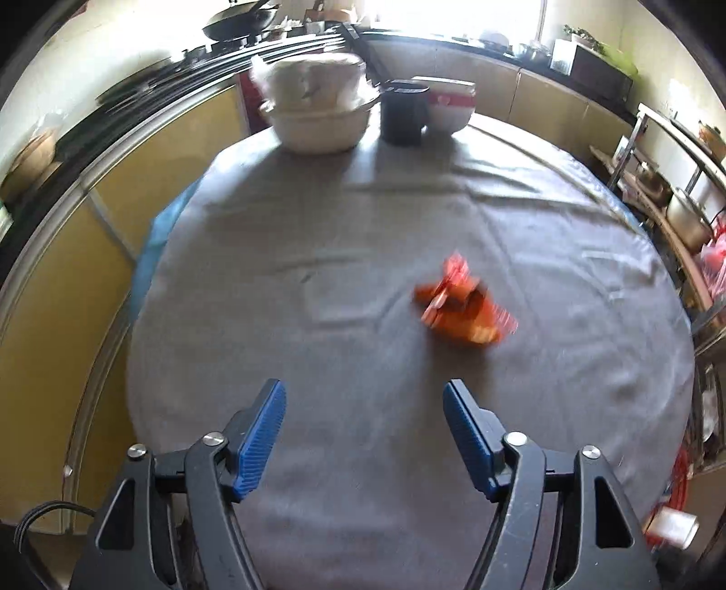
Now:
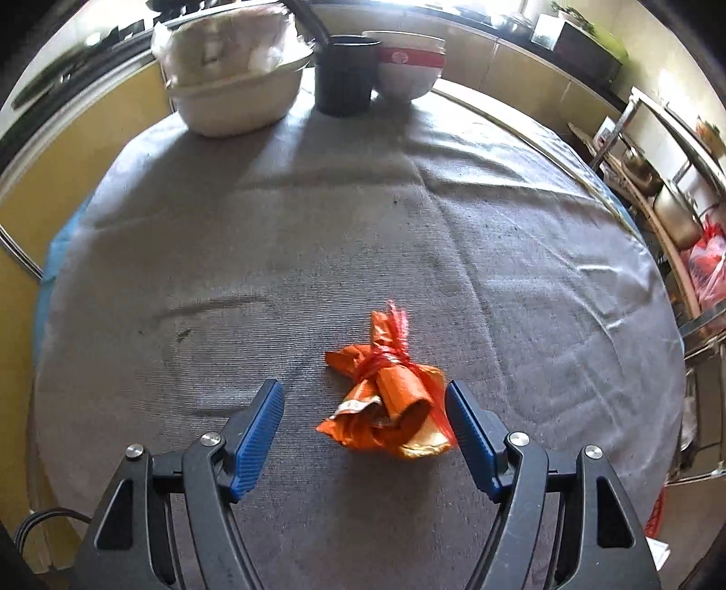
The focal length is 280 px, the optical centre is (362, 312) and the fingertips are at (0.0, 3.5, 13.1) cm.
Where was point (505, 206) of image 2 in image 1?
[526, 211]
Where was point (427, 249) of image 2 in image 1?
[471, 236]
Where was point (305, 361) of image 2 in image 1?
[397, 295]
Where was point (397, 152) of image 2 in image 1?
[445, 173]
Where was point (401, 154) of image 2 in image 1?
[448, 174]
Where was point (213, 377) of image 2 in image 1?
[331, 304]
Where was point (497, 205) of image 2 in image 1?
[520, 210]
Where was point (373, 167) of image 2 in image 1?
[429, 183]
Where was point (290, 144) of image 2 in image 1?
[366, 165]
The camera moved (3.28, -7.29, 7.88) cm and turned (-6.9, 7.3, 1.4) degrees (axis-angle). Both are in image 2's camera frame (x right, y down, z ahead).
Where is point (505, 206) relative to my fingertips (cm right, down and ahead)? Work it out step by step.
Same point in image 1: (526, 211)
Lens distortion: too large to triangulate
Depth: about 24.2 cm
Right of the camera: about 14.5 cm
Down from the camera: about -10.7 cm
From the fingertips = (right, down, depth) - fingertips = (14.5, -10.7, 24.2) - (0.0, 3.5, 13.1) = (14.5, -14.2, 11.1) cm
If I closed now, would that point be between the fingertips? no
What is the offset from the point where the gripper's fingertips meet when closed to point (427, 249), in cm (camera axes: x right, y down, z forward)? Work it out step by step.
Same point in image 1: (471, 236)
Lens distortion: too large to triangulate
Depth: about 20.5 cm
Right of the camera: about 4.9 cm
Down from the camera: about -4.7 cm
From the fingertips = (right, down, depth) - fingertips = (4.9, -4.7, 20.5) - (0.0, 3.5, 13.1) = (4.9, -8.2, 7.4) cm
If I closed now, would that point be between the fingertips? no
